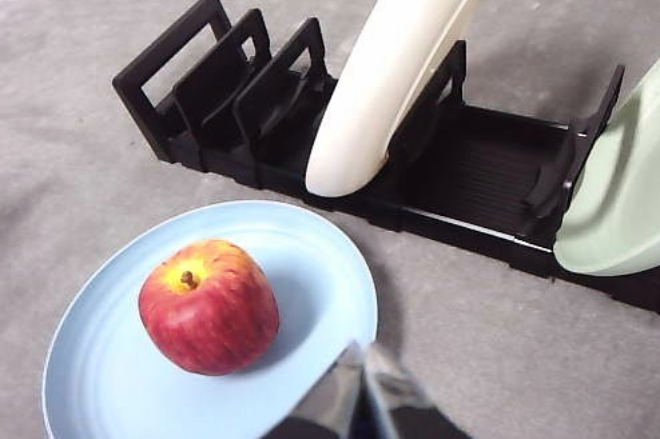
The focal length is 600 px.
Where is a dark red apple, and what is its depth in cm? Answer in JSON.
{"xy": [209, 307], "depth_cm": 30.8}
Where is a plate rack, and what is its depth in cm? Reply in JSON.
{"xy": [460, 182], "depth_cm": 41.1}
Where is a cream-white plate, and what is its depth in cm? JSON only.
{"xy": [406, 47], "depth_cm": 26.8}
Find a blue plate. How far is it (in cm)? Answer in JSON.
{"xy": [114, 408], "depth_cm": 34.9}
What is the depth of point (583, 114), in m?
0.437
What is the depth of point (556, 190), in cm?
36.3
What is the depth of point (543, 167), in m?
0.396
